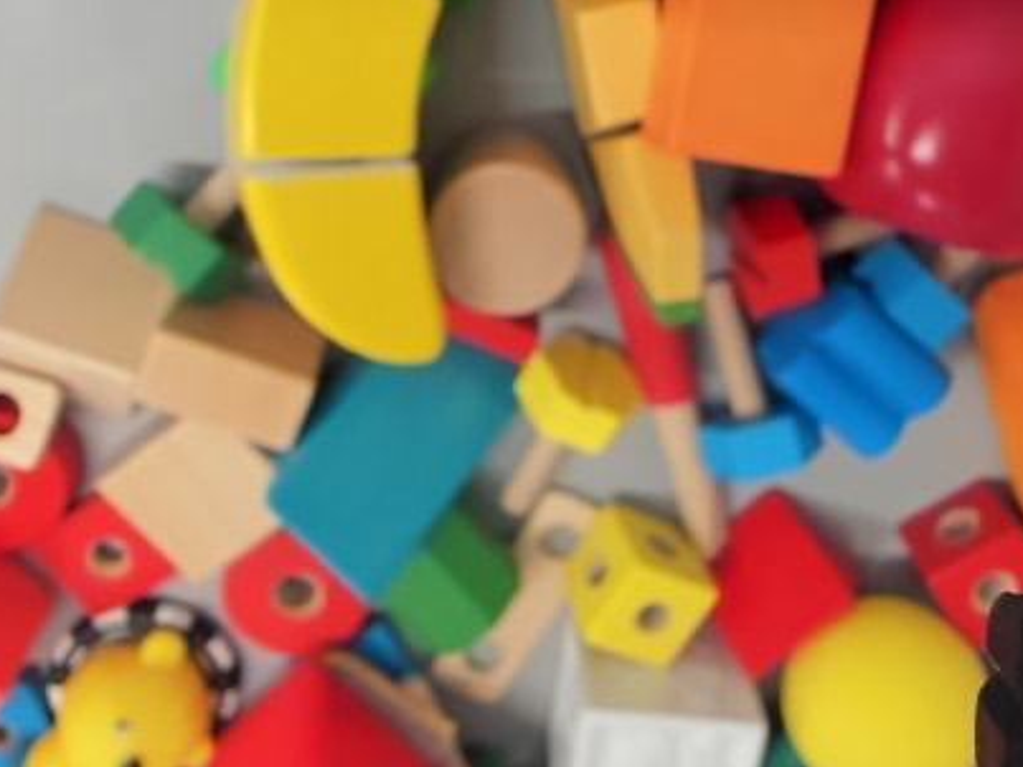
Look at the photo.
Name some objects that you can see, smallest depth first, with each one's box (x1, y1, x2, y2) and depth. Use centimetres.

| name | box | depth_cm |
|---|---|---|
| teal rectangular block | [269, 343, 518, 602] | 36.3 |
| wooden strip with holes | [432, 490, 597, 704] | 42.6 |

